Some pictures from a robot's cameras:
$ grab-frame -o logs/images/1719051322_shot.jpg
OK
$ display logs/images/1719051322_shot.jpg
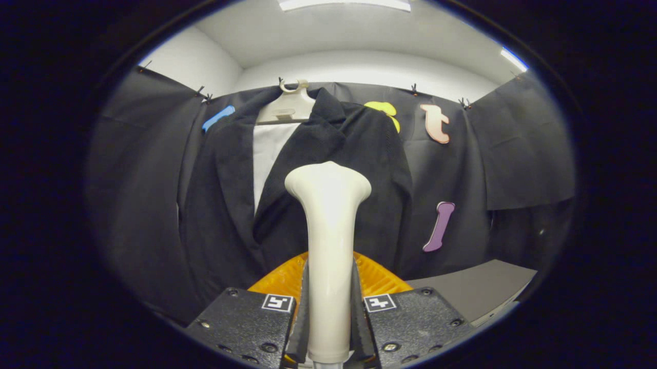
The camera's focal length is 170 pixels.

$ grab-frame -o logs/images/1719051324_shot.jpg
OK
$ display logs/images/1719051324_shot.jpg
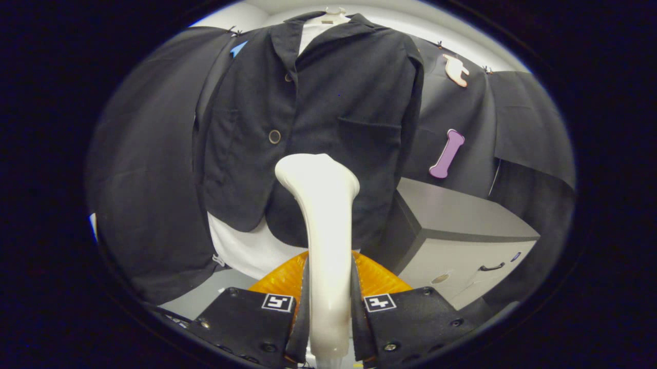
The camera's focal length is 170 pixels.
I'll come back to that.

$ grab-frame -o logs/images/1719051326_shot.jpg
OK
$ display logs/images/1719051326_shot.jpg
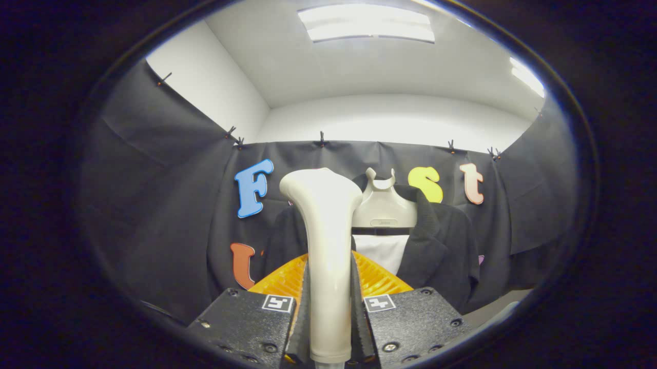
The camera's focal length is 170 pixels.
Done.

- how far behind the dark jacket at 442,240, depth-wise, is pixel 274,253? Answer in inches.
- 1.3 inches
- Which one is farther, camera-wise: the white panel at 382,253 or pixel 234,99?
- pixel 234,99
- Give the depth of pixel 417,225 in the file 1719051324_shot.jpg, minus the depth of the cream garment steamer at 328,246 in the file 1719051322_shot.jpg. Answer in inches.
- 2.7 inches
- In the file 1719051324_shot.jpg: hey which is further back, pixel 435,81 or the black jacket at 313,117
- pixel 435,81
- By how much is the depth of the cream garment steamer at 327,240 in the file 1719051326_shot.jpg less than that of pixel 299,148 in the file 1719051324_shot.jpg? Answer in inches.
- 4.4 inches
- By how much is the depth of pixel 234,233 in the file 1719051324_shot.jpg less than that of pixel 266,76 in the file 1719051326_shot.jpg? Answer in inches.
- 46.3 inches
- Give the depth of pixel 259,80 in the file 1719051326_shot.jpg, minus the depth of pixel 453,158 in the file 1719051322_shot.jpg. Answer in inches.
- 31.6 inches
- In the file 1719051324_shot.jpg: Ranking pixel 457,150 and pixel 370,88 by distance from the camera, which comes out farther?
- pixel 457,150
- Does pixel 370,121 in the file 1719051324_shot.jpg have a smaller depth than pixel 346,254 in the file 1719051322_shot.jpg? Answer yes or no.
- no
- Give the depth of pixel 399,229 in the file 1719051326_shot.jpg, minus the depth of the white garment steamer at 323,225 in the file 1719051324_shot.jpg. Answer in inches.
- 5.0 inches
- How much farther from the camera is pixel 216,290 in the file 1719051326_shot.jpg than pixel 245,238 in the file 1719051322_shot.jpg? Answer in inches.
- 15.4 inches
